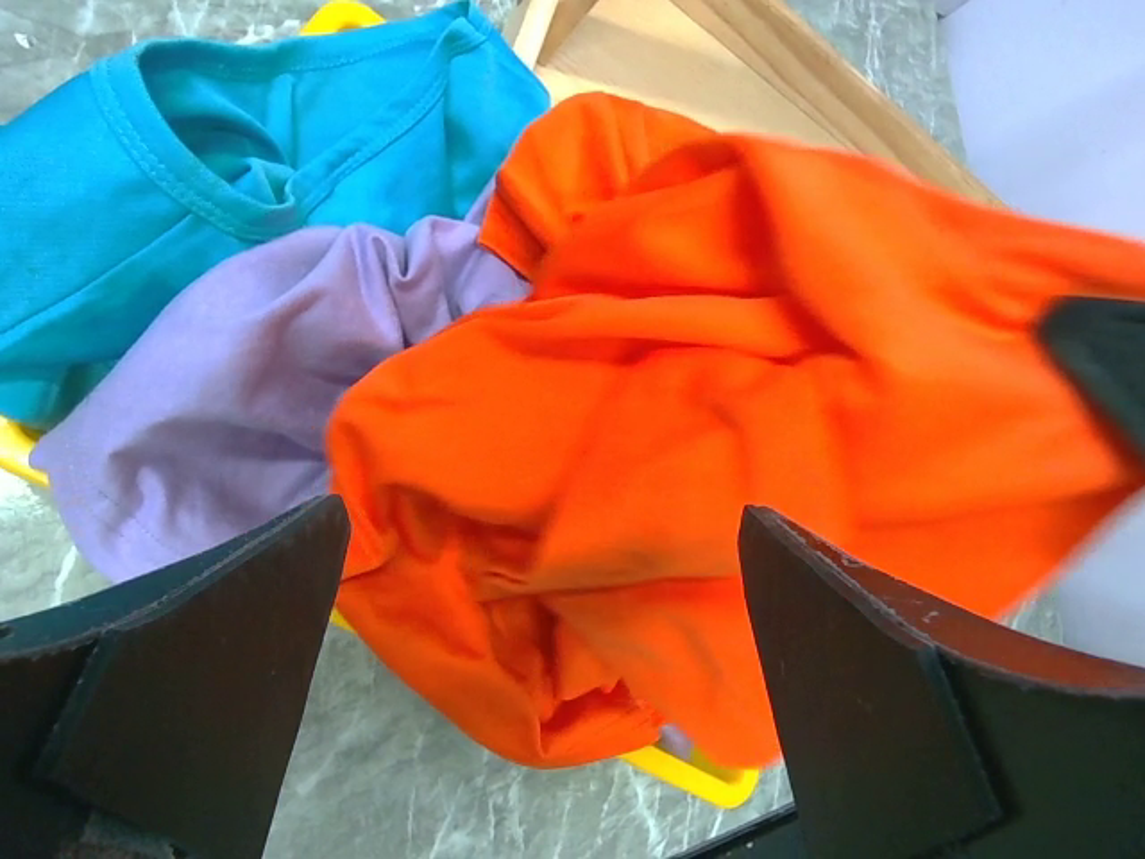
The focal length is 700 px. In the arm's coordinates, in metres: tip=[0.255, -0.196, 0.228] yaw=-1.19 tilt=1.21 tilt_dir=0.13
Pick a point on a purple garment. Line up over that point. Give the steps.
Purple garment: pixel (197, 442)
Where the gripper would land: (311, 566)
Offset right in the picture ≈ -0.058 m
Offset up in the picture ≈ 0.035 m
Picture right, in the arm's axes = (cos(yaw), sin(yaw)) = (cos(-1.19), sin(-1.19)) = (0.372, -0.928)
Picture up, in the arm's axes = (-sin(yaw), cos(yaw)) = (0.928, 0.372)
Move = offset right * picture right + offset up * picture up = -0.058 * (0.372, -0.928) + 0.035 * (0.928, 0.372) = (0.011, 0.067) m
New position = tip + move = (0.255, -0.196) + (0.011, 0.067) = (0.266, -0.129) m
Length of the move = sqrt(0.011^2 + 0.067^2) = 0.068 m
Lined up before moving (within 0.02 m)? 0.068 >= 0.02, so no
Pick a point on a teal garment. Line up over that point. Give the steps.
Teal garment: pixel (185, 153)
Where the gripper would land: (311, 566)
Offset right in the picture ≈ -0.076 m
Offset up in the picture ≈ 0.108 m
Picture right, in the arm's axes = (cos(yaw), sin(yaw)) = (cos(-1.19), sin(-1.19)) = (0.372, -0.928)
Picture up, in the arm's axes = (-sin(yaw), cos(yaw)) = (0.928, 0.372)
Move = offset right * picture right + offset up * picture up = -0.076 * (0.372, -0.928) + 0.108 * (0.928, 0.372) = (0.072, 0.111) m
New position = tip + move = (0.255, -0.196) + (0.072, 0.111) = (0.327, -0.085) m
Length of the move = sqrt(0.072^2 + 0.111^2) = 0.132 m
Lined up before moving (within 0.02 m)? 0.132 >= 0.02, so no
